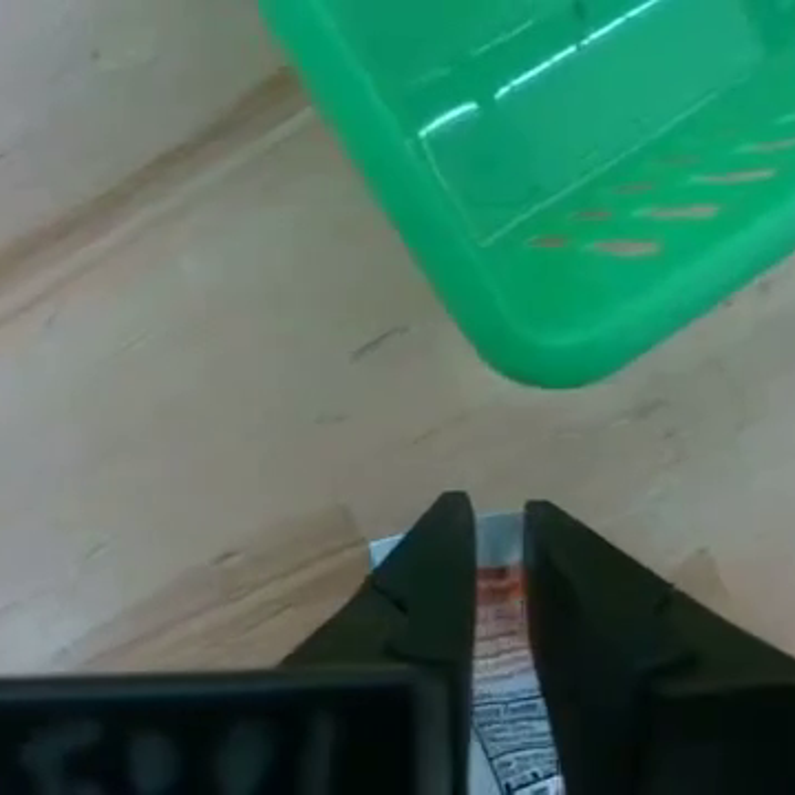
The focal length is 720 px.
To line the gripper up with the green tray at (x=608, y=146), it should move 0.017 metres right and 0.055 metres up.
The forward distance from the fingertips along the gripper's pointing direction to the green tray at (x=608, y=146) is 0.027 metres.
